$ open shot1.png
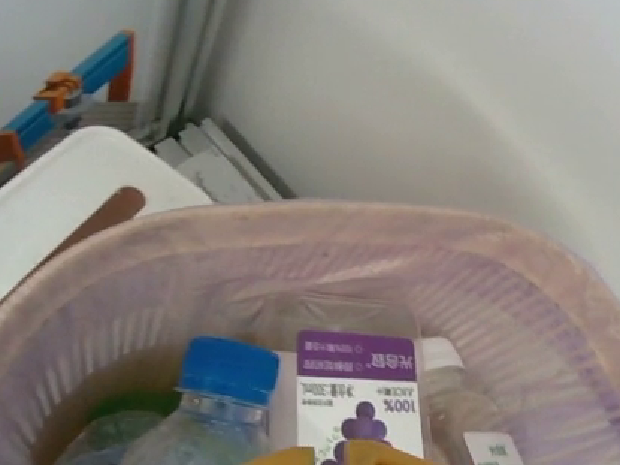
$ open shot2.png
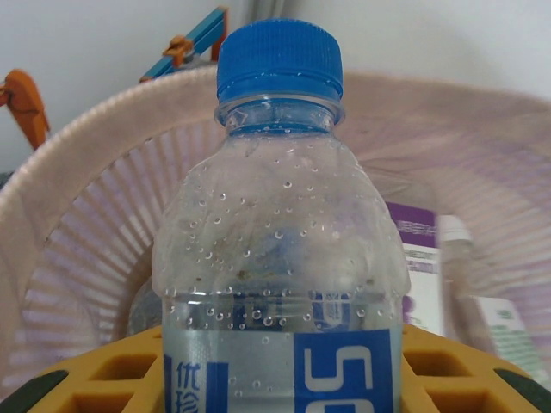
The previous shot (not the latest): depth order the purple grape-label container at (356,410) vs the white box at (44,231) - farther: The white box.
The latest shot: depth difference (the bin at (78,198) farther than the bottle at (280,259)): 2.0 inches.
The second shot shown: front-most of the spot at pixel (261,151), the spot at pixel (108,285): The spot at pixel (261,151).
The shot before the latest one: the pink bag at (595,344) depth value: 9.7 inches.
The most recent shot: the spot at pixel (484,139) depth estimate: 6.0 inches.
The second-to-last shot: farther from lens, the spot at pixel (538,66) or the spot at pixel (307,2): The spot at pixel (307,2).
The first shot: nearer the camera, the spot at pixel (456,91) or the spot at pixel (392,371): The spot at pixel (392,371).
